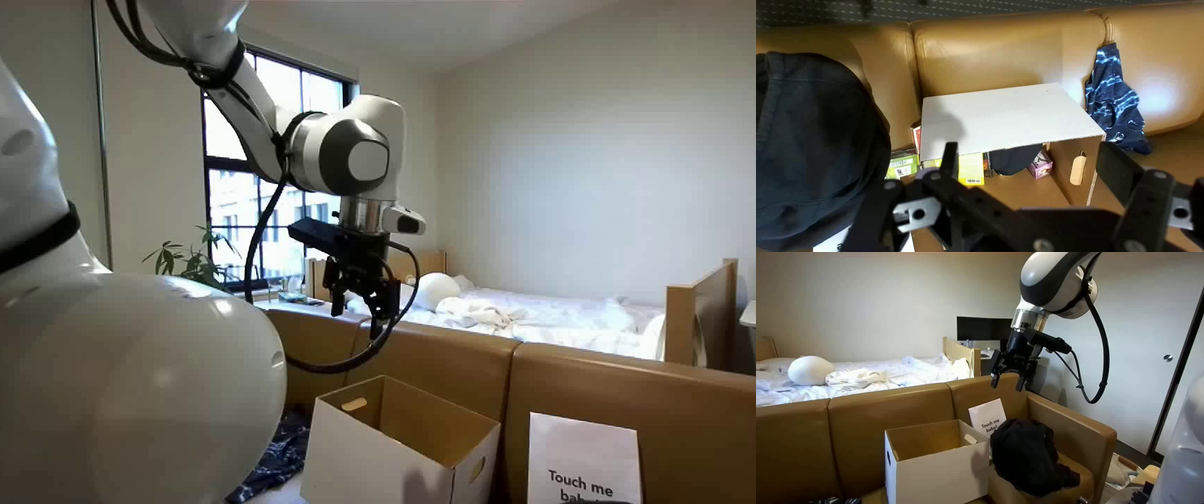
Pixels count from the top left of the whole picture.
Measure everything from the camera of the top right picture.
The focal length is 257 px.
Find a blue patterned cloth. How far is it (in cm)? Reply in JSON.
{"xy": [1116, 101], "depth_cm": 88.0}
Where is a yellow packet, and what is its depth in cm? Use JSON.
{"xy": [971, 168], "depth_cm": 76.2}
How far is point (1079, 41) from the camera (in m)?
0.774
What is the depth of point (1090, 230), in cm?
8.6
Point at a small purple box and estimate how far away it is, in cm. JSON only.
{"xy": [1041, 165], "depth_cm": 82.4}
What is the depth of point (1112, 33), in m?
0.790
